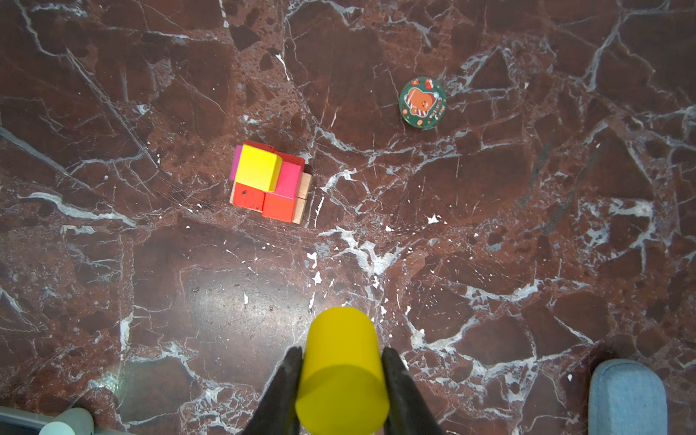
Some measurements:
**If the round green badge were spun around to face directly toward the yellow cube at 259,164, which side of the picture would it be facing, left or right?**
left

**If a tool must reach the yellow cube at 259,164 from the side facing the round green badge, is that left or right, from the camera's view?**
right

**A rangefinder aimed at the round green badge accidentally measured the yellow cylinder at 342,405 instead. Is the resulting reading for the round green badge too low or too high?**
too low

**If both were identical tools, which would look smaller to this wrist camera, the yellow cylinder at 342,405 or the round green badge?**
the round green badge

